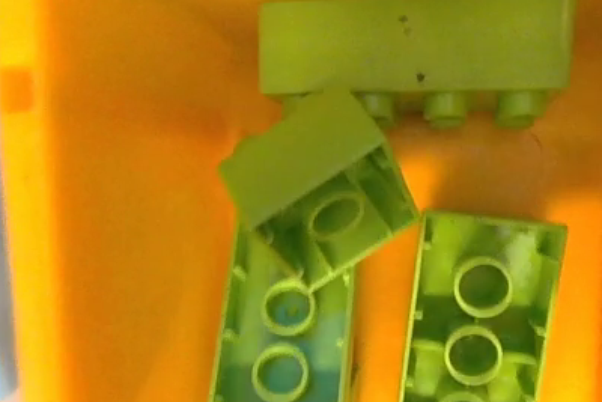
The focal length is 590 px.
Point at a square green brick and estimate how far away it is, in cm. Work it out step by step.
Location: (315, 185)
Opposite edges: (254, 234), (385, 141)
Apparent size = sqrt((385 - 254)**2 + (234 - 141)**2) = 161 px
True size ~ 3.1 cm
Distance from the camera = focal length * true size / apparent size = 590 * 3.1 / 161 = 11.4 cm
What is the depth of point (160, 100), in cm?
11.9
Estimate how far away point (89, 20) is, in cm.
9.6
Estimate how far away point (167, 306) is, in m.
0.13
